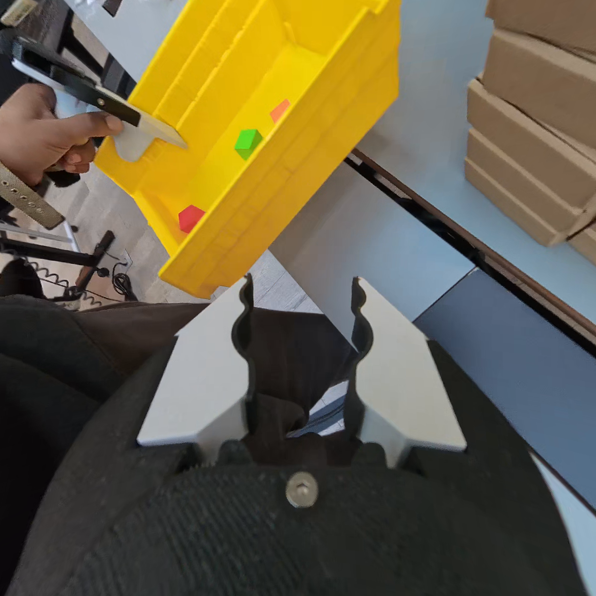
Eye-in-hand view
How far does the spot at (375, 86) lie from the point of view of this shot?
It's 0.242 meters away.

Are the camera and the spot at (425, 270) separated by more than 0.2 meters? Return a boolean.
True

Estimate the camera's range to the spot at (448, 377).
That's 0.076 meters.

how much farther is the spot at (343, 356) compared to the spot at (121, 367)
My estimate is 0.443 meters.

